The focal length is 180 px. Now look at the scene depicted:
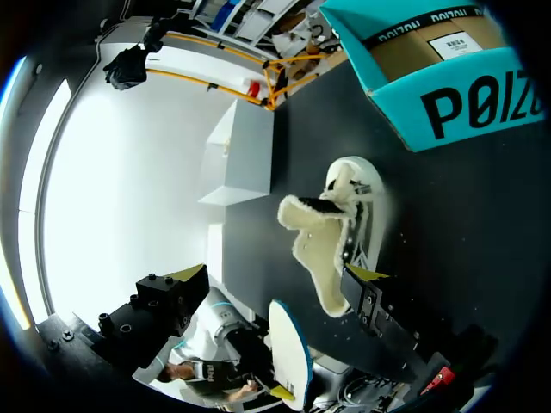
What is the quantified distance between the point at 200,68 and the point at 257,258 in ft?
7.312

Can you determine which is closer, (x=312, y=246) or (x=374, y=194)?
(x=374, y=194)

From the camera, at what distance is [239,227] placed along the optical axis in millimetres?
680

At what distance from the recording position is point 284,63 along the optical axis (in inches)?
67.72

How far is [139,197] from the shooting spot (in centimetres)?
124.8

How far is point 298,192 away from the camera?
1.400 feet

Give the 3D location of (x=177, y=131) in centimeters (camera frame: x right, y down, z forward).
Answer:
(-94.5, -70.0, 146.2)

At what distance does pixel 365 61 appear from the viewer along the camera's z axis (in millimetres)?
169

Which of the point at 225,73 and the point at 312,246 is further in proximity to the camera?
the point at 225,73

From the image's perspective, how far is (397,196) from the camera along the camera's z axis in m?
0.231

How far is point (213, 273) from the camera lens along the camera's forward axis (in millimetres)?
1382

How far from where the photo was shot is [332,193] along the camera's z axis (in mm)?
231

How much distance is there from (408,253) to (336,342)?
0.730 feet

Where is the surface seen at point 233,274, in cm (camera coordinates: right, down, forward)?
(-17.5, 28.6, 69.5)

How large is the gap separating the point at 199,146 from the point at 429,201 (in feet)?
5.850

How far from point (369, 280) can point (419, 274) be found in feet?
0.642

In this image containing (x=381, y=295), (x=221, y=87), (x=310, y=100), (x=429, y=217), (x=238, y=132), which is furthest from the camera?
(x=221, y=87)
